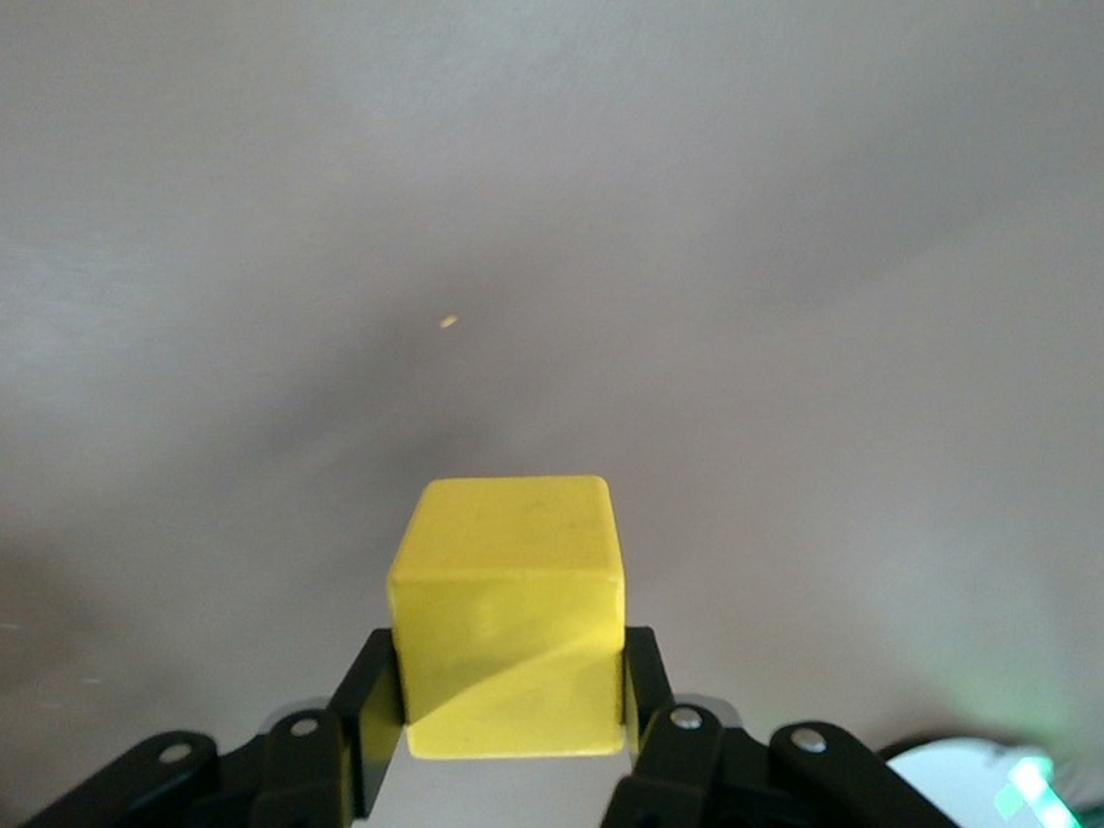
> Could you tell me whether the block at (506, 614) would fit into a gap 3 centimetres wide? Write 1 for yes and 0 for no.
0
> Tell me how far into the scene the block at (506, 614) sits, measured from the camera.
13.6 centimetres
